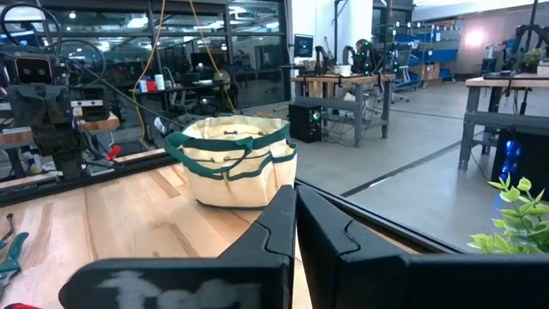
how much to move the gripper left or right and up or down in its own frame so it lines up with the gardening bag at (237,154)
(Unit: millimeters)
Move the gripper 67 mm left and 99 mm down.
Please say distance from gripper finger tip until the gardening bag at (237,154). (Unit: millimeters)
That's about 331 mm.
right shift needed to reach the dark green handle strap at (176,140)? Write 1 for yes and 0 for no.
0
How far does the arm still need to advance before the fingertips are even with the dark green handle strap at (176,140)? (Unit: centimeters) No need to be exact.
35 cm more.
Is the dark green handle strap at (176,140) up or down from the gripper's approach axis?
Go down.
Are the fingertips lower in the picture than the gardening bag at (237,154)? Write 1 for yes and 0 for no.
1.
